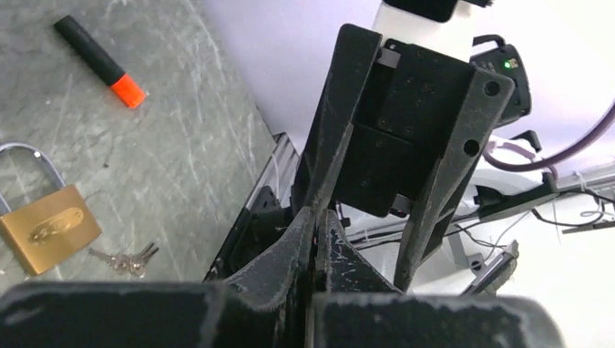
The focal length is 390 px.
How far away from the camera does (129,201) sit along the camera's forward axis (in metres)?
0.42

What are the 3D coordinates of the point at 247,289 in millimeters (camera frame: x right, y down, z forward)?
(-11, 22, 76)

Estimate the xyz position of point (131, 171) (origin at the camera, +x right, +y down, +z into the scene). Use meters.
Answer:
(-0.188, -0.003, 0.435)

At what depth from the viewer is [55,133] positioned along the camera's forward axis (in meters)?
0.37

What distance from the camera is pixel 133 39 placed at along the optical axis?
498 millimetres

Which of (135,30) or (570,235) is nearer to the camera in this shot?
(135,30)

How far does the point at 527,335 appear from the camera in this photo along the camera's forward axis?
3.1 centimetres

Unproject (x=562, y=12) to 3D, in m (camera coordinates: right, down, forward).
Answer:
(0.429, -0.272, 0.623)

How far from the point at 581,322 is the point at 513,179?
1118 millimetres

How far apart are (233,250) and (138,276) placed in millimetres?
163

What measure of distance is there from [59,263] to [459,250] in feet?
2.73

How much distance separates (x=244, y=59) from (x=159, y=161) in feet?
1.21

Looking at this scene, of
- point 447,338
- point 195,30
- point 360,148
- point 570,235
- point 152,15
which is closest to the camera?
point 447,338

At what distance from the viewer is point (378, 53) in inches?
8.02

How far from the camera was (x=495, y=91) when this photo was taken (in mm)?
190

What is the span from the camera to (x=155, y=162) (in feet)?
1.55

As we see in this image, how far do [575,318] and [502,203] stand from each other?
1031mm

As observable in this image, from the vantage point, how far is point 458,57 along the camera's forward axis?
21.0cm

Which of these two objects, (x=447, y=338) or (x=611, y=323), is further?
(x=611, y=323)

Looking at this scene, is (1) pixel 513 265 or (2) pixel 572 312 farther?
(2) pixel 572 312

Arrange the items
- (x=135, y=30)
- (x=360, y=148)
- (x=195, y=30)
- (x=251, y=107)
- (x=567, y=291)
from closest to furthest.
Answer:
(x=360, y=148) → (x=135, y=30) → (x=195, y=30) → (x=251, y=107) → (x=567, y=291)

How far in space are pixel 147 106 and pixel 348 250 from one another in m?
0.45

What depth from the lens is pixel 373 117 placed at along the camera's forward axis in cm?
21.5
